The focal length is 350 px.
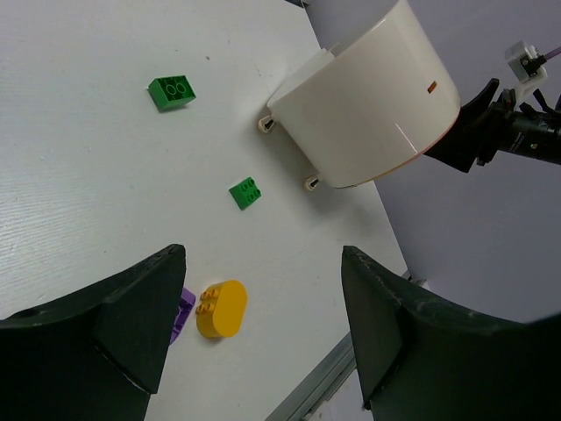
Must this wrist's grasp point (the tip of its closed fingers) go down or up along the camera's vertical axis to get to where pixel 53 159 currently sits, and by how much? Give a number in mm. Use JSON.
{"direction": "up", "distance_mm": 68}

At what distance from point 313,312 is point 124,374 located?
452 mm

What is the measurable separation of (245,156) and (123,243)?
0.231 m

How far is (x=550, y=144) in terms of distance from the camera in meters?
0.452

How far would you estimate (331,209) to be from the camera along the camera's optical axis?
0.637 m

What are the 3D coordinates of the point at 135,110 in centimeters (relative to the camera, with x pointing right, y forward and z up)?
(-16.1, 39.8, 12.1)

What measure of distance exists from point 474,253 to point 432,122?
18.25 inches

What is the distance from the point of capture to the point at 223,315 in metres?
0.367

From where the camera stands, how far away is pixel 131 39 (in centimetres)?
42.1

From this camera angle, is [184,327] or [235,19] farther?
[235,19]

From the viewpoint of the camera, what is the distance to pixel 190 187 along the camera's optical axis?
0.423 m

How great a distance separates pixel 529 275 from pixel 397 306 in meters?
0.810

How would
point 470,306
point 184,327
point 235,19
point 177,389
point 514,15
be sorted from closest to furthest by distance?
1. point 177,389
2. point 184,327
3. point 235,19
4. point 514,15
5. point 470,306

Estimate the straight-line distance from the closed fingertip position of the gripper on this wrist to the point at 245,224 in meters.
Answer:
0.324

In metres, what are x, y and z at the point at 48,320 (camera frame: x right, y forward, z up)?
(-0.044, 0.067, -0.021)

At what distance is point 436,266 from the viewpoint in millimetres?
817

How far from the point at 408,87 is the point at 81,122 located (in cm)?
37.4

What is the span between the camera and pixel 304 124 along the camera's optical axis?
1.563 feet

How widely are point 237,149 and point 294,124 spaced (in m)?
0.090

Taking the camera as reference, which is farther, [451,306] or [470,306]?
[470,306]

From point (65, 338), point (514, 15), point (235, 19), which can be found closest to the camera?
point (65, 338)

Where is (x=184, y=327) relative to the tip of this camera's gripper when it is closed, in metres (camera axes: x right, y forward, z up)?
(-0.090, 0.215, -0.104)

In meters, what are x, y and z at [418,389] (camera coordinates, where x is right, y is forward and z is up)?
(0.030, 0.070, -0.036)

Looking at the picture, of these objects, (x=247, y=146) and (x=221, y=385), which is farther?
(x=247, y=146)

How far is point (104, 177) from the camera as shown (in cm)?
34.9

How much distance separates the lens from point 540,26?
2.032 ft

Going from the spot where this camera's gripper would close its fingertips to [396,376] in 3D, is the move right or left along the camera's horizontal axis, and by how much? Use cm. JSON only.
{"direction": "right", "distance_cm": 3.5}
